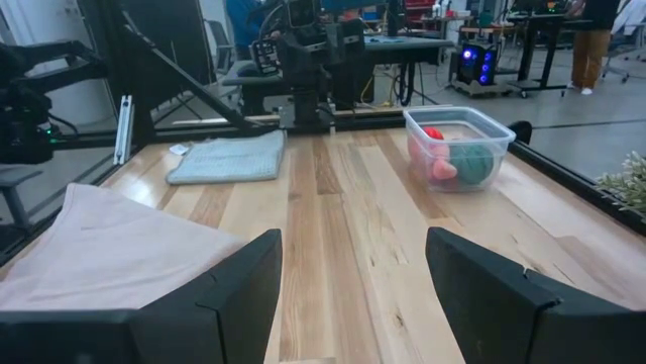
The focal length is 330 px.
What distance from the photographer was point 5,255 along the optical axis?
0.368m

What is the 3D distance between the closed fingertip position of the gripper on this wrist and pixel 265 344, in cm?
4.2

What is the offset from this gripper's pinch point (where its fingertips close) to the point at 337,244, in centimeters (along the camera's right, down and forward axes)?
(0.4, 5.0, 26.3)

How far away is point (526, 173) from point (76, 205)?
0.675m

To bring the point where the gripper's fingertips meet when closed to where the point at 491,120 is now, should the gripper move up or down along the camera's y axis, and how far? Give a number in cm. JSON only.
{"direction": "up", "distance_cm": 11.1}

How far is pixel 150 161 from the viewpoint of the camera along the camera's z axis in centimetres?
62.1

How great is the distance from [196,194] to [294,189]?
14.8cm

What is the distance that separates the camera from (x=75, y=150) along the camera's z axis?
0.713 meters

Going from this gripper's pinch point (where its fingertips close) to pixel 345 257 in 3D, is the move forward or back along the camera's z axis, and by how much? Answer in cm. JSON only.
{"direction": "forward", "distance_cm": 24.3}

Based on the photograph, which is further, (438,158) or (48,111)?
(48,111)

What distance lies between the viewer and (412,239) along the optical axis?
37.5 cm

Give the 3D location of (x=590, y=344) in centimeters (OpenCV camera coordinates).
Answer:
(4.0, 2.4, 4.8)

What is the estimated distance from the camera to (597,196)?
1.380ft

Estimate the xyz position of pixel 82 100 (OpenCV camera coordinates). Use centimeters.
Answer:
(-232.0, -79.6, 309.9)

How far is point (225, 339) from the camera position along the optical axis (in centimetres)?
6.1

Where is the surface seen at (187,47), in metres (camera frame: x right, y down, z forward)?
(-1.660, -1.651, 3.926)

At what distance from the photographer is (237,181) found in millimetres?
526

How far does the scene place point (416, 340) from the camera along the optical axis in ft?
0.844

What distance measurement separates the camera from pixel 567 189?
46.3 cm

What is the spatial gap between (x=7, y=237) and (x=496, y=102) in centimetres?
462.7

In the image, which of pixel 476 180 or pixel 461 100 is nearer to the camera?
pixel 476 180

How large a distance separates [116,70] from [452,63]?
4.853 meters

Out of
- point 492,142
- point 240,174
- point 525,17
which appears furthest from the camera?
point 525,17

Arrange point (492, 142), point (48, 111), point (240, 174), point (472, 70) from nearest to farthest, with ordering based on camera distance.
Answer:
point (492, 142) → point (240, 174) → point (48, 111) → point (472, 70)

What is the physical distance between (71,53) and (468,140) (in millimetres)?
908

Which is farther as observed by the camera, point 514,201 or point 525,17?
point 525,17

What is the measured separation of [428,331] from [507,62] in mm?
5351
